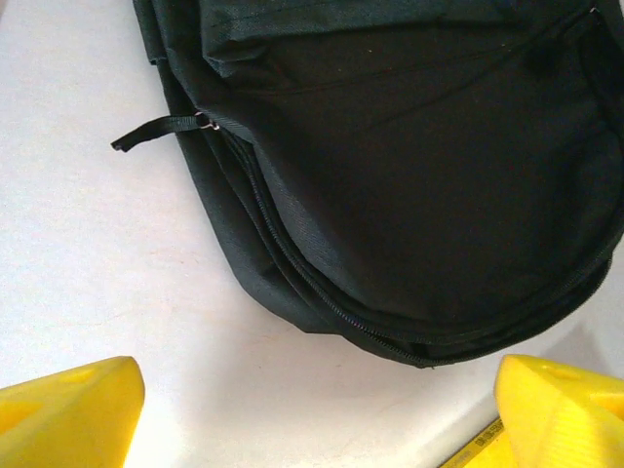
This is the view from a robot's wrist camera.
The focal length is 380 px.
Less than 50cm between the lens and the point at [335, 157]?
Yes.
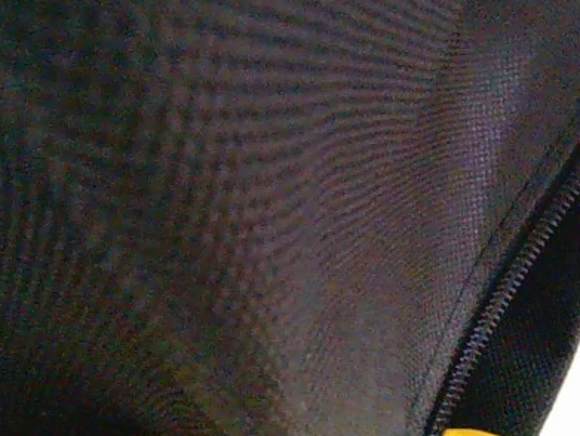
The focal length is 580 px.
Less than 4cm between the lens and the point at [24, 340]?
No.
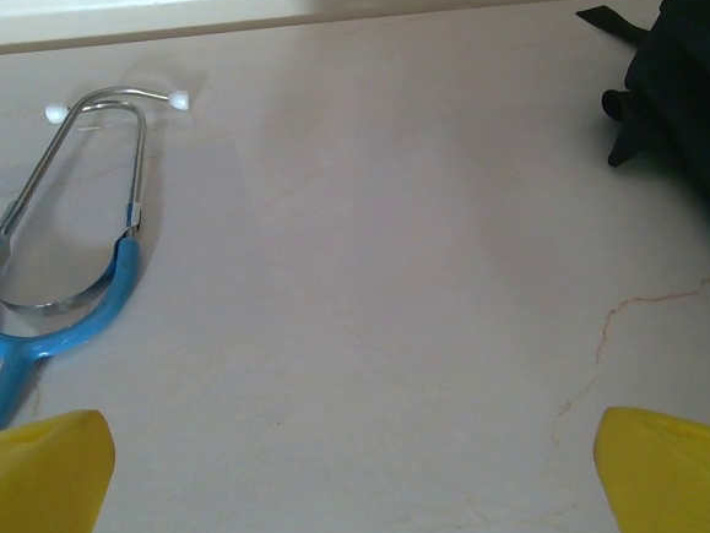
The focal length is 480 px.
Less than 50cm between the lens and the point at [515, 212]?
Yes.
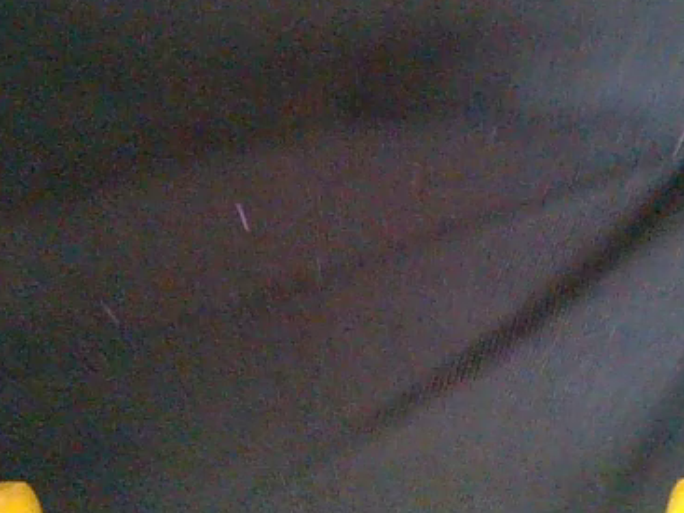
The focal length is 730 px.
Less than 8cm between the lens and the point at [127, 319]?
No.
